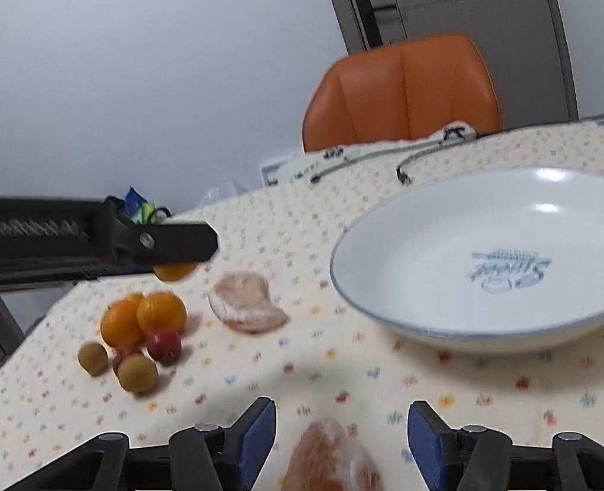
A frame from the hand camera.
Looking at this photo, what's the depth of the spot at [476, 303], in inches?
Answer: Around 9.2 inches.
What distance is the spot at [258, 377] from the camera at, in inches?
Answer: About 9.7 inches.
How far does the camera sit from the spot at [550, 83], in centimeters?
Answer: Roughly 150.0 centimeters from the viewpoint.
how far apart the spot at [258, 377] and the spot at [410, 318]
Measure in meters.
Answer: ~0.094 meters
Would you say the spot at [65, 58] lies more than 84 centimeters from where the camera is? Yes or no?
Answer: Yes.
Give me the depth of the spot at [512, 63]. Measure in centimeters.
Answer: Around 150.8 centimeters.
